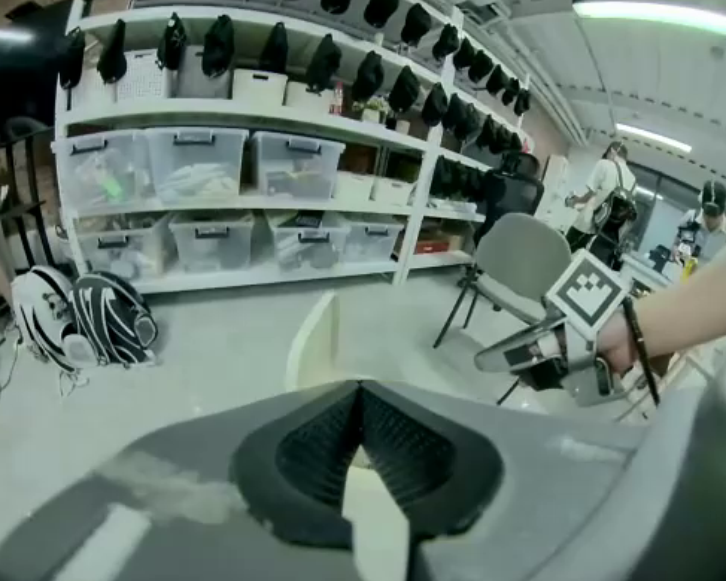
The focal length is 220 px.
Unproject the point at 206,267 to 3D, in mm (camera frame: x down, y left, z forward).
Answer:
(-110, 845, 1056)

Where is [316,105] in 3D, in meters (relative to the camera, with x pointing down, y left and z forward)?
(-0.907, 0.220, 0.874)

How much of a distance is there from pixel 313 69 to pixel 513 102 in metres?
1.744

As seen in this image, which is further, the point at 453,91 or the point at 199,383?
the point at 453,91

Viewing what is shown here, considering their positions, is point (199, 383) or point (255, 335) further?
point (255, 335)

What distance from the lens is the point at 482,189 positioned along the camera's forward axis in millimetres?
1578

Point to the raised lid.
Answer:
(313, 341)

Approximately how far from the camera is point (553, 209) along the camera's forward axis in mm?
3091

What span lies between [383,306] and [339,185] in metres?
0.785

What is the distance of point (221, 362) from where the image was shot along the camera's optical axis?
857mm

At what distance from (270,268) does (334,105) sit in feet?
3.228

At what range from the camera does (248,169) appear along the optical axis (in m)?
1.138

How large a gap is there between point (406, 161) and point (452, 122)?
0.491 metres

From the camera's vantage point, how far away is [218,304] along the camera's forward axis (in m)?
1.111

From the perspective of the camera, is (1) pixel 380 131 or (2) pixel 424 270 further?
(2) pixel 424 270

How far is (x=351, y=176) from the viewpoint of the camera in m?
1.140

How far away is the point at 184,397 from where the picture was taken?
0.685 m

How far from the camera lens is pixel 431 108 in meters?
1.017
